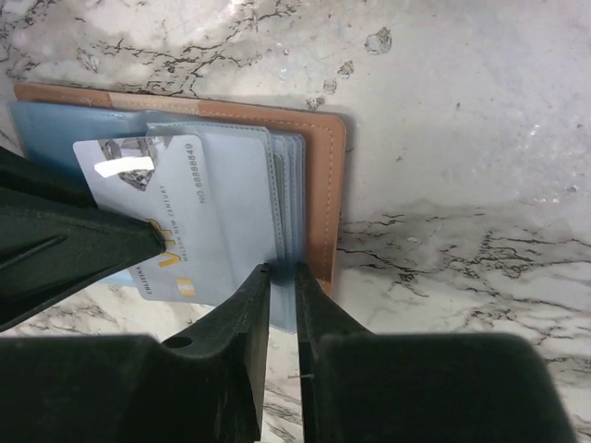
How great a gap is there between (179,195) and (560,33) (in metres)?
0.131

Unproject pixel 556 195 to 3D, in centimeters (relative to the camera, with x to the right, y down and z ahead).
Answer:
(7.9, -0.9, 10.9)

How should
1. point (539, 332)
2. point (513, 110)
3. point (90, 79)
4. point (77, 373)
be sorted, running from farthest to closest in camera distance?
point (90, 79) → point (539, 332) → point (513, 110) → point (77, 373)

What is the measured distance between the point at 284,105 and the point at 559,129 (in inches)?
3.32

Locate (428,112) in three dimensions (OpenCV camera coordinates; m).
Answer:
(0.040, -0.035, 0.111)

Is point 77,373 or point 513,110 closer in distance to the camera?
point 77,373

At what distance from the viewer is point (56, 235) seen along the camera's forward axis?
14.1 centimetres

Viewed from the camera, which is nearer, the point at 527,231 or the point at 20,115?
the point at 527,231

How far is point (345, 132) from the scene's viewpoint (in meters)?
0.123

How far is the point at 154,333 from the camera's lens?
0.244 meters

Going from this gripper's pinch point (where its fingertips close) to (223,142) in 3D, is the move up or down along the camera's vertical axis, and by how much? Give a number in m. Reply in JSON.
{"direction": "up", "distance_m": 0.048}

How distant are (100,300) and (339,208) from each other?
0.201 metres

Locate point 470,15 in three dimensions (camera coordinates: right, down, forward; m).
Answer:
(0.046, -0.056, 0.095)

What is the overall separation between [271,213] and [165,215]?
0.047 metres

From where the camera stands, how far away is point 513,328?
137mm

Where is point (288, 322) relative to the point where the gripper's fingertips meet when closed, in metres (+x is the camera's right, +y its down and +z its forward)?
(0.001, 0.026, 0.020)

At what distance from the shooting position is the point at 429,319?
0.151 meters

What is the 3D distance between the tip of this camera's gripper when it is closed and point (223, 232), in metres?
0.030

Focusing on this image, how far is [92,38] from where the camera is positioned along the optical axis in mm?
145

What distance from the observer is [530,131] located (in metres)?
0.104

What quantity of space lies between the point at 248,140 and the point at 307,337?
75 millimetres

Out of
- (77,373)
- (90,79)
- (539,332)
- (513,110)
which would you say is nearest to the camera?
(77,373)

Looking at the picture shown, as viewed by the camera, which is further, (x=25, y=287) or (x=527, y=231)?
(x=25, y=287)

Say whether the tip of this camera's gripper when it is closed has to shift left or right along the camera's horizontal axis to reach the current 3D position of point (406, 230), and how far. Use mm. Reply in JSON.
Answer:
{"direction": "right", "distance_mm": 46}

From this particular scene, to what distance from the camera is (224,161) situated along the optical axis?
0.132 meters

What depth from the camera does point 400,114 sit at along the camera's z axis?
115 mm

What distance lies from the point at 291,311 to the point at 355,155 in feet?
0.253
